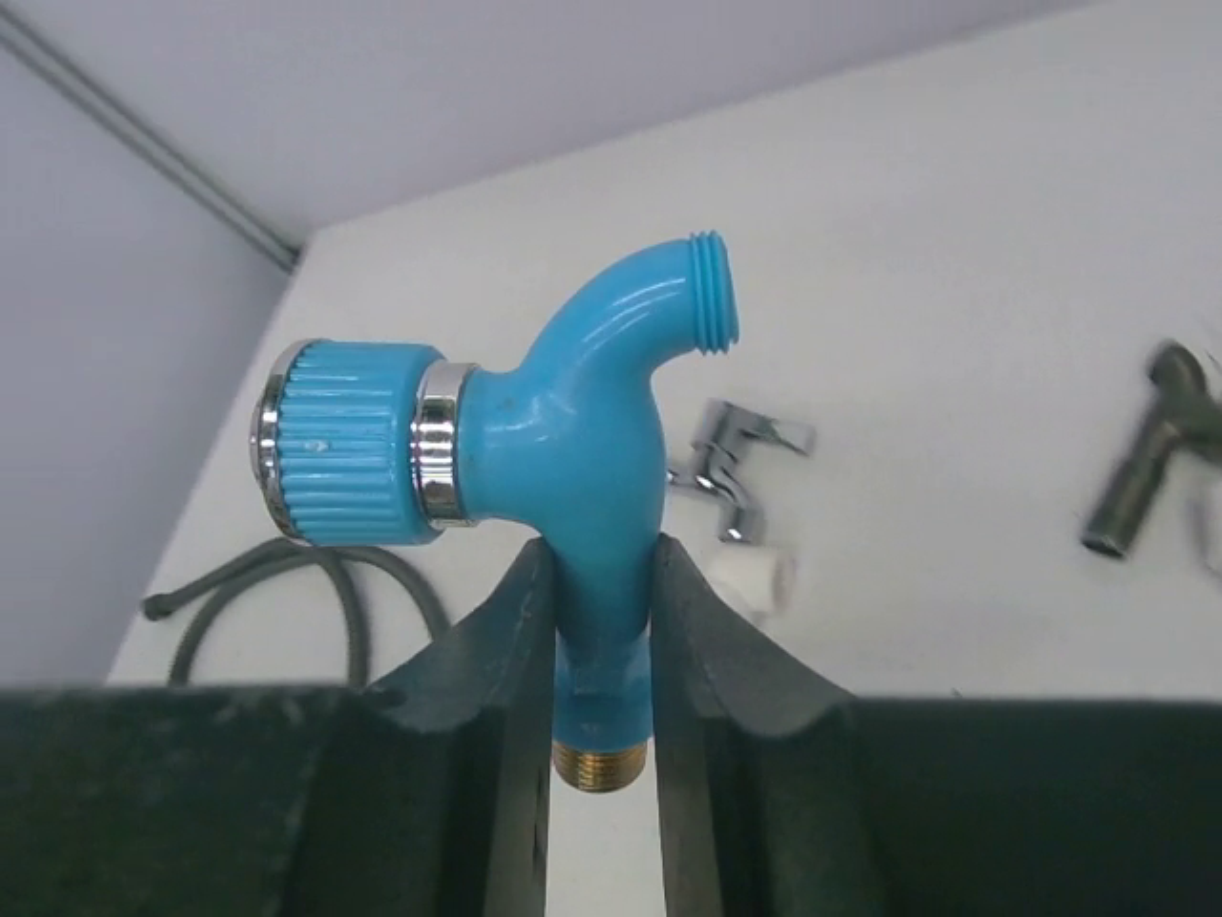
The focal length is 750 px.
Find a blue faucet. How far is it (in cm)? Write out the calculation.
Pixel: (384, 444)
Edge pixels: (256, 409), (662, 498)
Span in pixels = √((662 - 256)² + (498 - 409)²) = 416 px
Actual span ≈ 7.0 cm
Distance from the camera = focal length · actual span / span in pixels = 750 · 7.0 / 416 = 12.6 cm
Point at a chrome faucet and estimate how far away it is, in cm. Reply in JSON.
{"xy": [728, 430], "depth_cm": 43.3}
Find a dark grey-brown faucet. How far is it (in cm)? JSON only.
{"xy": [1180, 419], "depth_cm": 32.4}
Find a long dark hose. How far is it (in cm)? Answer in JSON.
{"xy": [277, 554], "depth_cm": 60.2}
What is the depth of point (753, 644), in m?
0.092
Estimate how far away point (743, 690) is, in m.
0.077
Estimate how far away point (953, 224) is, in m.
0.451
